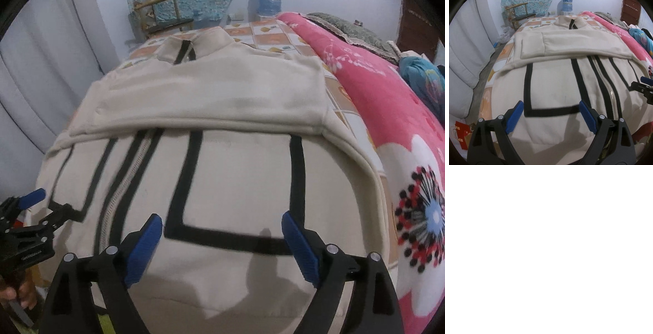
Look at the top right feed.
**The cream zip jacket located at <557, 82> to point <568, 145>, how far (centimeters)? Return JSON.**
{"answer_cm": 12}

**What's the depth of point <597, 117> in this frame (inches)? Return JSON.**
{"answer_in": 3}

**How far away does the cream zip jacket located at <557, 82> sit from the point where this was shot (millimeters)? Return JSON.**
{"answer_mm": 150}

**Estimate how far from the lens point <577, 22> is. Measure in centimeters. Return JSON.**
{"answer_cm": 28}

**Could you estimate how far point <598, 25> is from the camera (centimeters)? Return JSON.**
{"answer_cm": 36}

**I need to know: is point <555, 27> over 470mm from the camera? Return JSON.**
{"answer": false}

